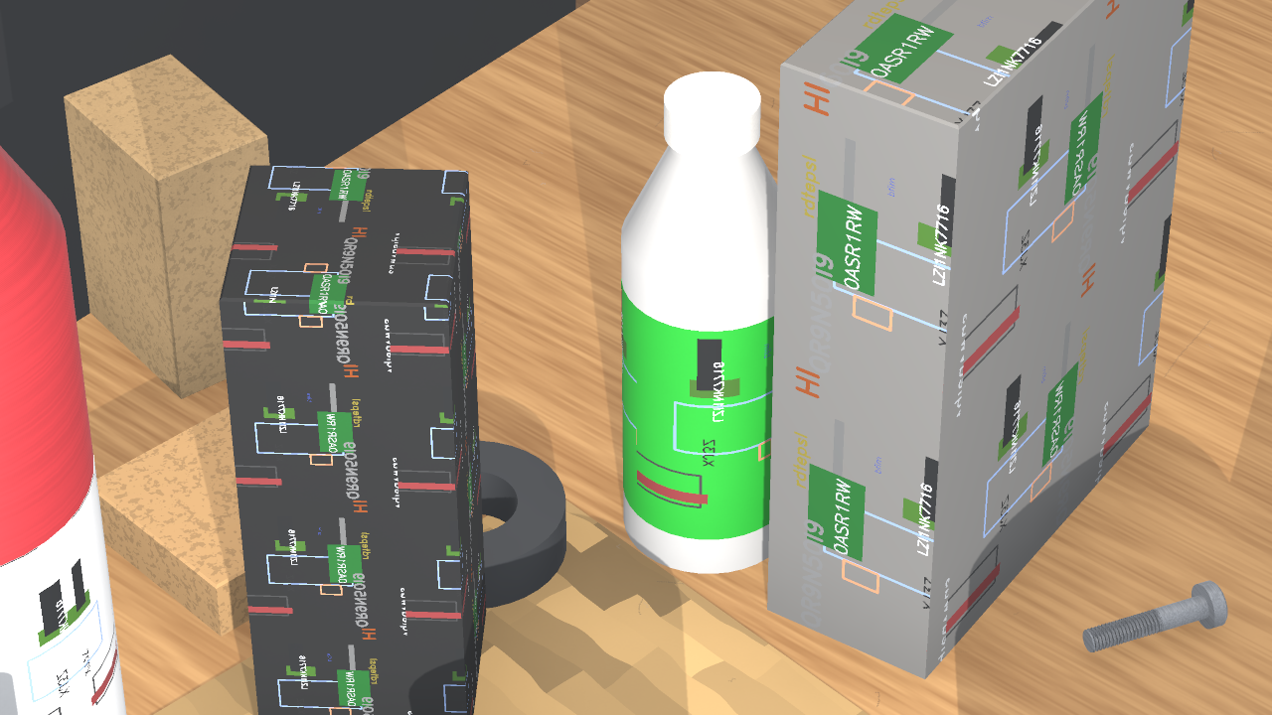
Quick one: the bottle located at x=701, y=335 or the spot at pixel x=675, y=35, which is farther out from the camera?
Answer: I'd go with the spot at pixel x=675, y=35.
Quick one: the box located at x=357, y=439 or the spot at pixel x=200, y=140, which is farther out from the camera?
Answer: I'd go with the spot at pixel x=200, y=140.
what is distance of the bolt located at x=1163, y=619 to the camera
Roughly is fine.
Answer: Around 118cm.
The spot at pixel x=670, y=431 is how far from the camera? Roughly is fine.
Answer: 118cm or so.
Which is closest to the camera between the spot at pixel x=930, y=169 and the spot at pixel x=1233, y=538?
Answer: Should be the spot at pixel x=930, y=169.
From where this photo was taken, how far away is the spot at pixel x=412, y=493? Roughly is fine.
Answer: 108cm or so.
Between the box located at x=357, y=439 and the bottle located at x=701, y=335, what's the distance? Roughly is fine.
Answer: Around 14cm, point to point.
